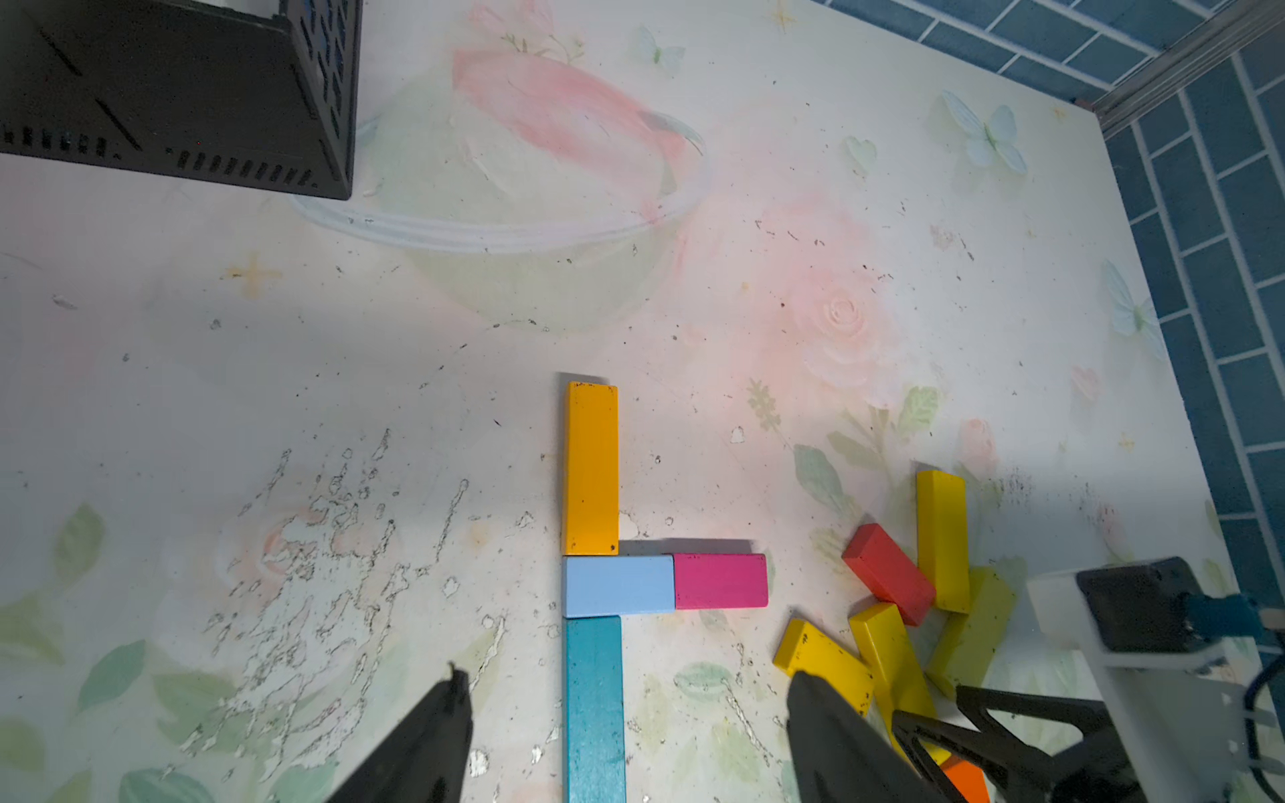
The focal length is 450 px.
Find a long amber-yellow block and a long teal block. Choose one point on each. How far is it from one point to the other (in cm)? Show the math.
Long amber-yellow block: at (589, 466), depth: about 24.5 cm
Long teal block: at (595, 702), depth: about 22.4 cm
Gap in the image plane: about 10.7 cm
Depth gap = 24.5 - 22.4 = 2.1 cm
Distance = sqrt(gap in the image plane^2 + depth gap^2) = sqrt(10.7^2 + 2.1^2) = 10.9 cm
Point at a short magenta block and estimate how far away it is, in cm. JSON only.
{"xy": [720, 581], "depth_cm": 25.5}
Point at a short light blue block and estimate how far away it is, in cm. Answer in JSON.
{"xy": [618, 585], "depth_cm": 23.7}
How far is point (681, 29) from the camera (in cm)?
35.8
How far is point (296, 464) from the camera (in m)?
0.22
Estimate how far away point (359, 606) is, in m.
0.21
